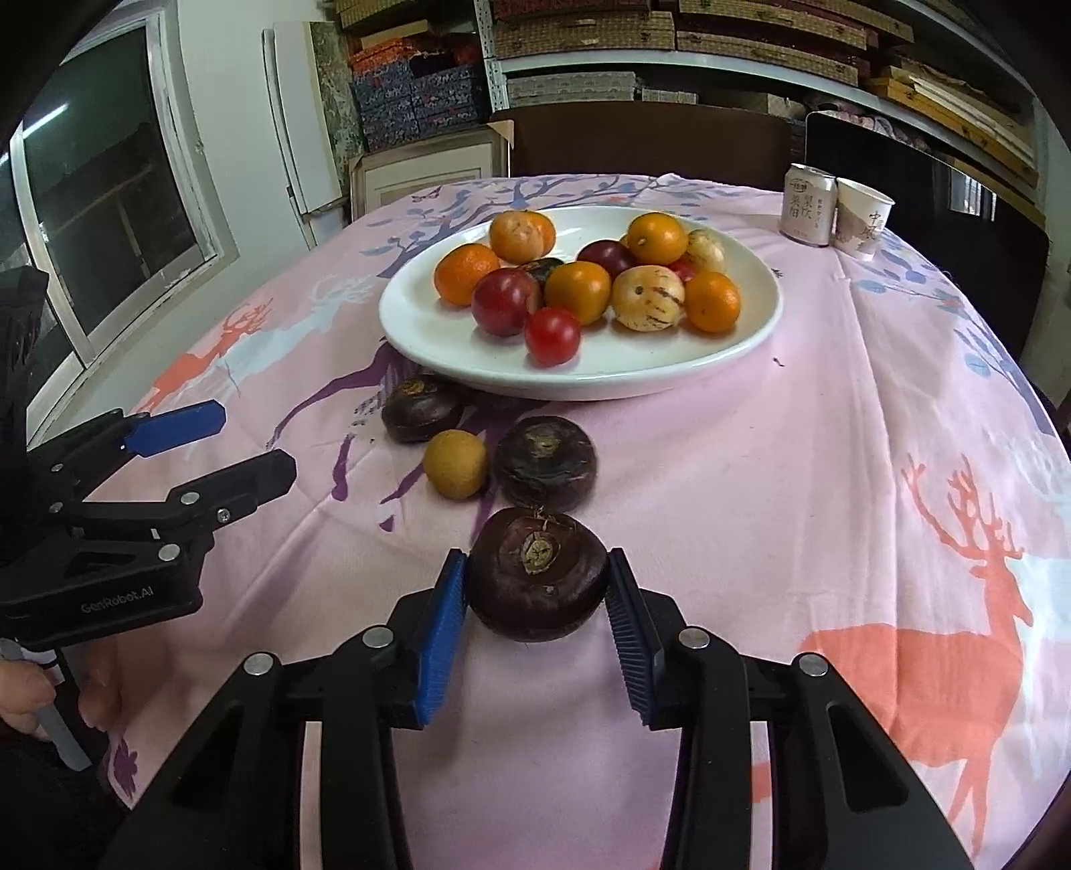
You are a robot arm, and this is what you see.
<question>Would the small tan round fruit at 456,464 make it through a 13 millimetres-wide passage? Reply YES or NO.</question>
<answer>NO</answer>
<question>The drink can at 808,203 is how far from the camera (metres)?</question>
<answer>0.311 metres</answer>
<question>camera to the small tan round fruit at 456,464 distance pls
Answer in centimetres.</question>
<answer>16.0 centimetres</answer>
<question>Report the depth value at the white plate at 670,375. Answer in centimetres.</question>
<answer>15.9 centimetres</answer>
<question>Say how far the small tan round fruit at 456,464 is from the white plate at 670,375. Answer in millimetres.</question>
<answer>93 millimetres</answer>
